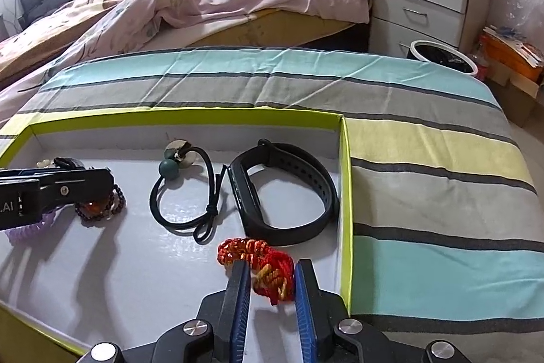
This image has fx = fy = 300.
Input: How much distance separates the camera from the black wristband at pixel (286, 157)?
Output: approx. 17.5 centimetres
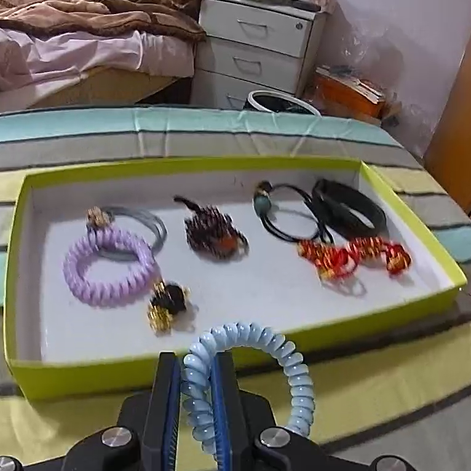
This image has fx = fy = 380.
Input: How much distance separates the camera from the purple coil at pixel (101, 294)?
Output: approx. 20.5 centimetres
